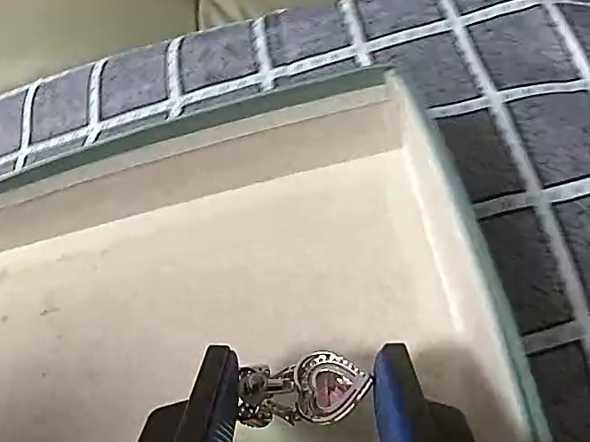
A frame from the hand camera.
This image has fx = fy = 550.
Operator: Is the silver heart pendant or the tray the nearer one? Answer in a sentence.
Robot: The nearer one is the silver heart pendant.
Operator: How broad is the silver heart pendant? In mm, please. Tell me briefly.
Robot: Just about 17 millimeters.
